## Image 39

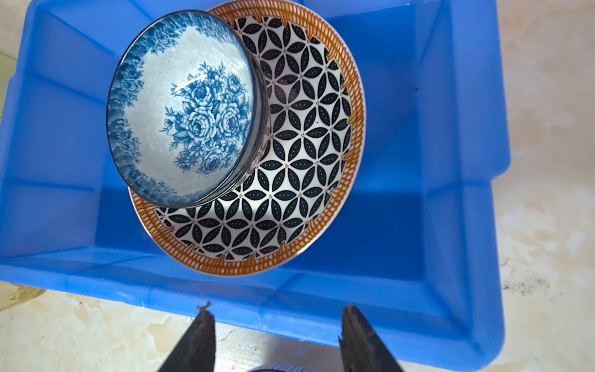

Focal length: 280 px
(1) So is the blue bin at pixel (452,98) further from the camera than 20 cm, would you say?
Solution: no
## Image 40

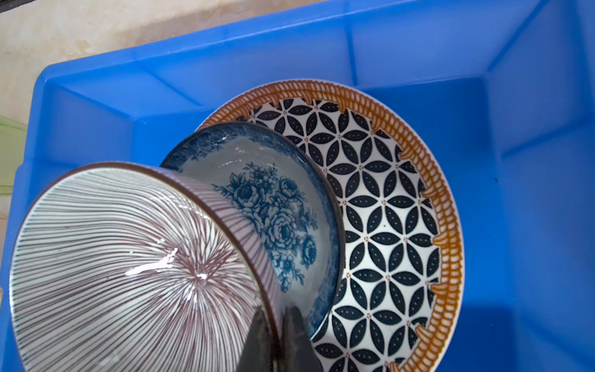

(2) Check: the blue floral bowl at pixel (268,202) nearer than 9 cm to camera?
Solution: no
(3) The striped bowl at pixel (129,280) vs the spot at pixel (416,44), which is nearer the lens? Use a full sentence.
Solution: Comparing how far the striped bowl at pixel (129,280) and the spot at pixel (416,44) are from the camera, the nearer is the striped bowl at pixel (129,280).
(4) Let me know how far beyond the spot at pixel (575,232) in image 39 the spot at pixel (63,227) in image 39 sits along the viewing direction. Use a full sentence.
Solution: Seen from the camera, the spot at pixel (63,227) in image 39 lies further off than the spot at pixel (575,232) in image 39 by about 6.8 cm.
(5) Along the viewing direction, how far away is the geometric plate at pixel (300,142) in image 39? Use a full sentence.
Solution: The range from the camera to the geometric plate at pixel (300,142) in image 39 is 22.4 cm.
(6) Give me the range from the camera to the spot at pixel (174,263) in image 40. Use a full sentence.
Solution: The spot at pixel (174,263) in image 40 has a depth from the camera of 14.1 cm.
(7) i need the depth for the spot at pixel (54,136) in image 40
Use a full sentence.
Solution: The spot at pixel (54,136) in image 40 has a depth from the camera of 21.8 cm.
